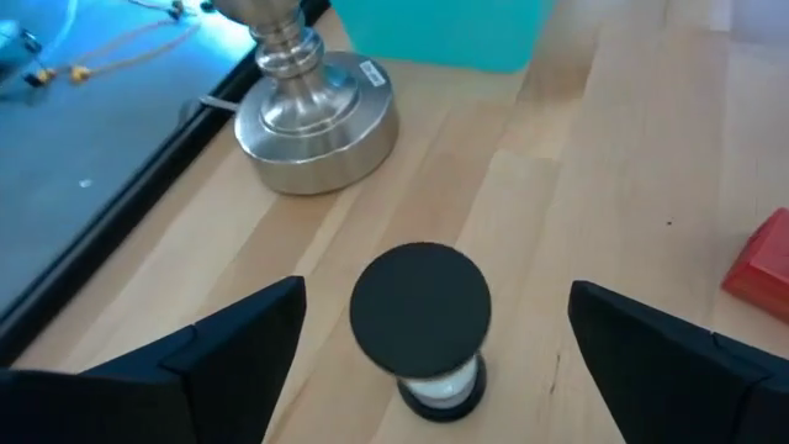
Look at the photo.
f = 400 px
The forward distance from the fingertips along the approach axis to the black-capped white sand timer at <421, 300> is 18 millimetres.
